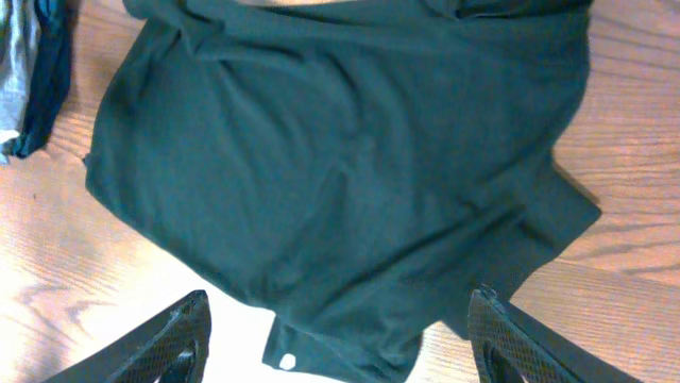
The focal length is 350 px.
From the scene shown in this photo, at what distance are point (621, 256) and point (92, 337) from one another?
0.67 m

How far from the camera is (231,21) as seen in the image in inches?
16.85

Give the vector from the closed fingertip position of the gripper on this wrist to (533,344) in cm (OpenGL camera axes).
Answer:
(3.8, 0.5, 2.9)

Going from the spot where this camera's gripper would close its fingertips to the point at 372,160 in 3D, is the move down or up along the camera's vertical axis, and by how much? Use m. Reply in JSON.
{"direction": "up", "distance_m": 0.069}

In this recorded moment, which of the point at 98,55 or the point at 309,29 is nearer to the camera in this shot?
the point at 309,29

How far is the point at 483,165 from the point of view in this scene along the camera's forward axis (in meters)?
0.37

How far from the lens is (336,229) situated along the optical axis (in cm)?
39.9

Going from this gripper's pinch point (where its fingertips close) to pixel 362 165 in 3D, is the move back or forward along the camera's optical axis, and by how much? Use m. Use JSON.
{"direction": "forward", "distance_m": 0.301}

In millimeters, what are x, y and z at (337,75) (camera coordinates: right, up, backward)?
(1, 133, -400)

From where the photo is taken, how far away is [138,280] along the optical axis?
1.538 feet

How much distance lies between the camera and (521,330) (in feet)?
0.23

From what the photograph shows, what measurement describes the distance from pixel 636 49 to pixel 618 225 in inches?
6.79

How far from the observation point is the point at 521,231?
35.6cm

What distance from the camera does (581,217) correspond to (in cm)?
34.3

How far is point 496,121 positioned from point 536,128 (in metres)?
0.04

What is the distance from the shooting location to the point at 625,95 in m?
0.34

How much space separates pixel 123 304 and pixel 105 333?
0.179 feet

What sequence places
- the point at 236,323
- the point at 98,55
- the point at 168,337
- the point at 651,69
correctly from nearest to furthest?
the point at 168,337
the point at 651,69
the point at 236,323
the point at 98,55

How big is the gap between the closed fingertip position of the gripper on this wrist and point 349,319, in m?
0.31

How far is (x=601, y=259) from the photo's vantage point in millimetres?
345

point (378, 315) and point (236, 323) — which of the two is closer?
point (378, 315)

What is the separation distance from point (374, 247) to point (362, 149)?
0.11 meters

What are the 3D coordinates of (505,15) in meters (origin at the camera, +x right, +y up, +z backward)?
(0.176, 0.182, -0.358)

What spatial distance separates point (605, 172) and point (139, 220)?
55.2cm

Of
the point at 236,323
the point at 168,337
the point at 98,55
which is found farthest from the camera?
the point at 98,55

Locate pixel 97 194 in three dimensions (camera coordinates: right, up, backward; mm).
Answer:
(-332, -6, -473)
